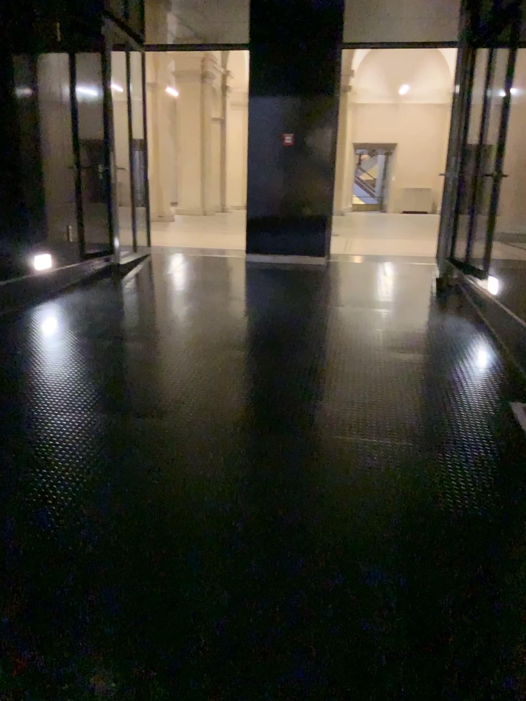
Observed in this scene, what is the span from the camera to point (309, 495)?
236 cm

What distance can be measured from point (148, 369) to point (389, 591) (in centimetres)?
219

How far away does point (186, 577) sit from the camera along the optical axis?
190 cm

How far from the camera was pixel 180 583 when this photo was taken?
6.14 ft

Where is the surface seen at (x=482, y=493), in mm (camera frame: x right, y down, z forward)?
(911, 621, 2410)

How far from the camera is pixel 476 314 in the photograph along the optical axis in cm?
473

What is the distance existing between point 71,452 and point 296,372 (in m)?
1.50

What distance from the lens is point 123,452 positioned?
269cm

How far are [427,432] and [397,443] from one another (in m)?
0.21

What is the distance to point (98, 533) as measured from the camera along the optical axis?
83.0 inches

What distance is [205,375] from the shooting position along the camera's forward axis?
358 centimetres

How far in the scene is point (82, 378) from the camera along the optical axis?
3.48 m

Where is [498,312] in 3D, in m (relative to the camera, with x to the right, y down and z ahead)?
(1.87, -0.24, 4.61)

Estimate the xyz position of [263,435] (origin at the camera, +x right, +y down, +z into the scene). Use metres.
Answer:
(0.01, 0.46, 2.88)

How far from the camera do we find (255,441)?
9.27 feet

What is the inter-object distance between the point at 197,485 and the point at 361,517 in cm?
69

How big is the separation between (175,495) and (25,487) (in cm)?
62

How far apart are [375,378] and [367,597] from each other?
1882 mm
